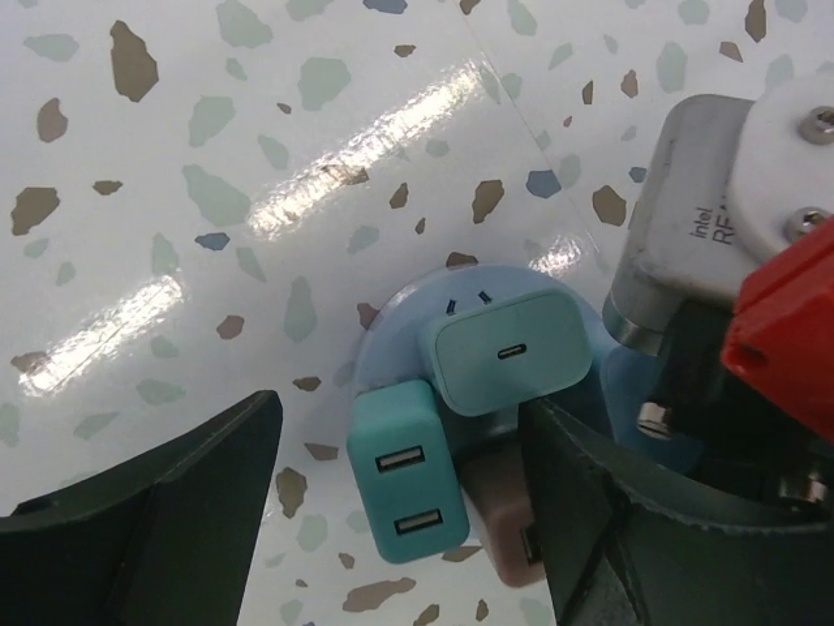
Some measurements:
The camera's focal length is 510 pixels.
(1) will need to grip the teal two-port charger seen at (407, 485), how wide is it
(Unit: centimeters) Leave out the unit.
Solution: 2.5
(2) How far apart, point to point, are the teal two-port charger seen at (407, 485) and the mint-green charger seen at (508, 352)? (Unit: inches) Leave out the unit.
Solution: 1.7
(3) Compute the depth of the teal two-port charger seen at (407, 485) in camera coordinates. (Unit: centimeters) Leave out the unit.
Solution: 12.9
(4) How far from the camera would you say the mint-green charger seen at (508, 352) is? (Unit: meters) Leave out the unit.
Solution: 0.134
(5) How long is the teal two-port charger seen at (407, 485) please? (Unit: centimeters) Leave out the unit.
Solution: 4.6
